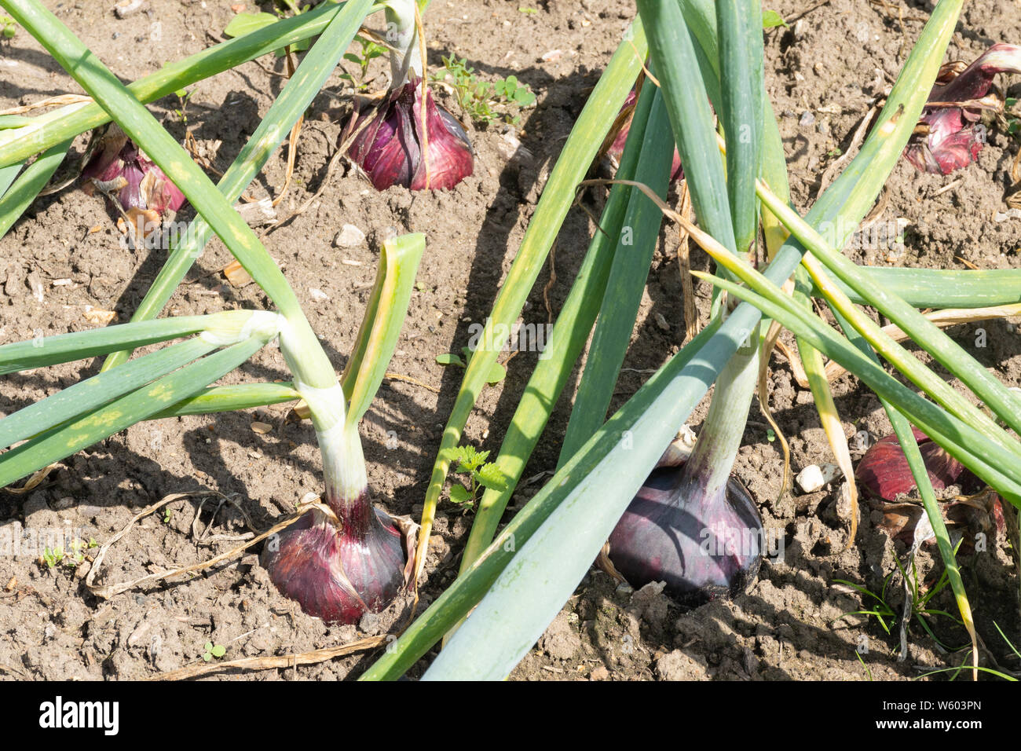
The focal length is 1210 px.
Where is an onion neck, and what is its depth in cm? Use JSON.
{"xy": [331, 430], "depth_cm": 54.4}
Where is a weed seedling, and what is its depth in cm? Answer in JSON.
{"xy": [485, 93], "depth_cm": 80.8}
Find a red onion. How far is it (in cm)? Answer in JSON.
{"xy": [697, 507], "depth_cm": 59.5}
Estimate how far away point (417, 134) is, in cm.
76.2
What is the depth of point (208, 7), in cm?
88.2
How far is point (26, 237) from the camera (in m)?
0.751
